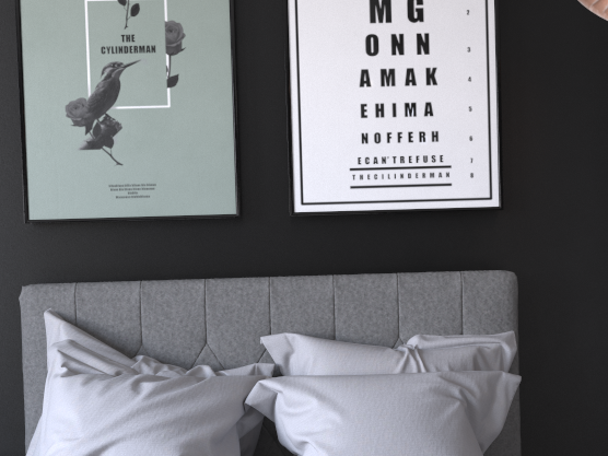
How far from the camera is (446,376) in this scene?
10.0 feet

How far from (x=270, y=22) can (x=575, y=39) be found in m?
1.14

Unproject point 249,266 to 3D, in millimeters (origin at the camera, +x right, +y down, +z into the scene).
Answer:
(-202, 144, 3625)

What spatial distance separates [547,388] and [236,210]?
1.34m

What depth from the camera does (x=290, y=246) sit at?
3.63 metres

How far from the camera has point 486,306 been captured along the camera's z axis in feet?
11.3

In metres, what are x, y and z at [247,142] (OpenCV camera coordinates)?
(-0.21, -0.32, 3.63)

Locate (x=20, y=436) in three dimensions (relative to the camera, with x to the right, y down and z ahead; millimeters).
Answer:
(-1060, 781, 3612)

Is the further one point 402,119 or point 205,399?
point 402,119

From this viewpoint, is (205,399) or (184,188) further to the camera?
(184,188)

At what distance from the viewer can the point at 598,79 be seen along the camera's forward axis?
364cm

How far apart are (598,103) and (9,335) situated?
7.76 ft

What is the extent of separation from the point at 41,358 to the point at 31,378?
9 cm

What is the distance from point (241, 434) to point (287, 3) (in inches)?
61.5

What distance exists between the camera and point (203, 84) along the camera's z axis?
3589 millimetres

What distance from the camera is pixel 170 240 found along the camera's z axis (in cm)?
363

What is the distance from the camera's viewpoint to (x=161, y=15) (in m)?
3.59

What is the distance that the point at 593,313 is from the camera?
362cm

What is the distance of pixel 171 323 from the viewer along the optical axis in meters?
3.45

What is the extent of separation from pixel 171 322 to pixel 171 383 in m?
0.42

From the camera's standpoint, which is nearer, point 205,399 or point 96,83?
point 205,399
